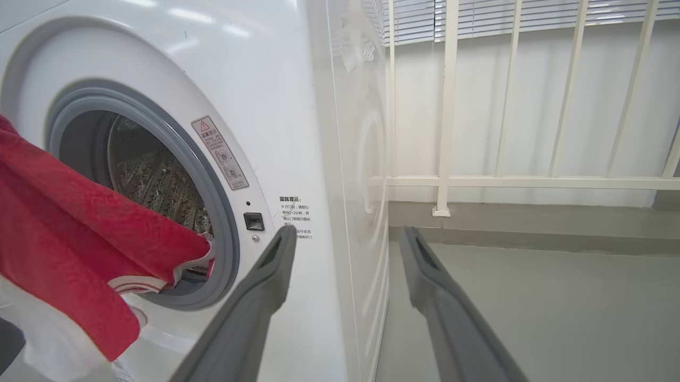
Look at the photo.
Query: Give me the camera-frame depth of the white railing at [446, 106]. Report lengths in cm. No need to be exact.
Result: ~104 centimeters.
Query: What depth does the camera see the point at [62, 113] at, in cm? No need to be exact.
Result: ~32 centimeters.
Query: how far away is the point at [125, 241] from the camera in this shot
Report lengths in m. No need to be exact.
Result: ~0.33 meters.
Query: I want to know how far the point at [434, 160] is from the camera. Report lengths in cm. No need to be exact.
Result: ~123 centimeters.
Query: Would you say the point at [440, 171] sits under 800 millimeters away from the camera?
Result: No.
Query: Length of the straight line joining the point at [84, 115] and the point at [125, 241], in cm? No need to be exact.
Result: ~18 centimeters.
